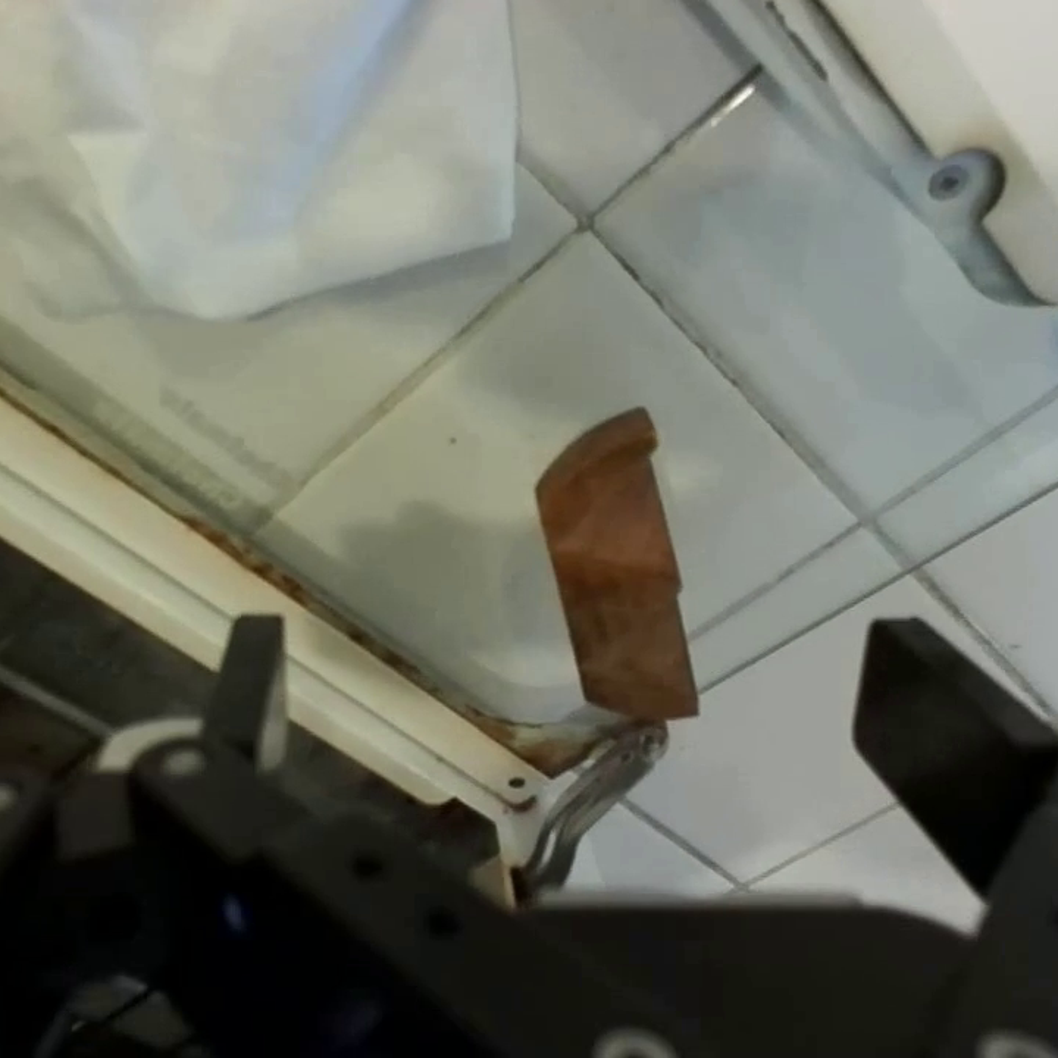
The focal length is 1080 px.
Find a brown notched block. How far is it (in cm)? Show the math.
Location: (601, 504)
Endpoints: (555, 579), (674, 560)
Size in the image = √((674 - 555)² + (579 - 560)²) = 121 px
True size ≈ 2.4 cm
Depth = focal length · true size / size in the image = 1080 · 2.4 / 121 = 21.4 cm
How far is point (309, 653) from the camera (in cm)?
25.5
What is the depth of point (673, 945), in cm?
9.0
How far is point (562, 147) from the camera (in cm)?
21.5
